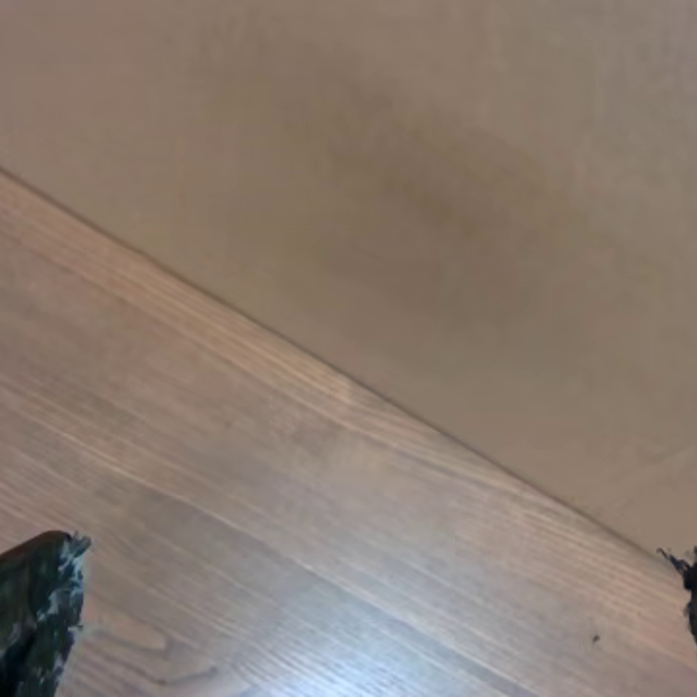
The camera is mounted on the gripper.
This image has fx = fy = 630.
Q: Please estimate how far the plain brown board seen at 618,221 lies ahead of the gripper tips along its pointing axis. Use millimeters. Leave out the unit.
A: 272
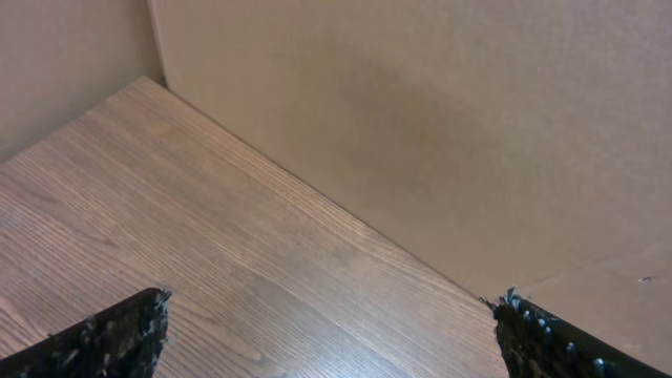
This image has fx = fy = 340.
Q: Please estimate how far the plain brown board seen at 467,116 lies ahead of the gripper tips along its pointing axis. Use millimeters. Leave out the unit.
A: 274
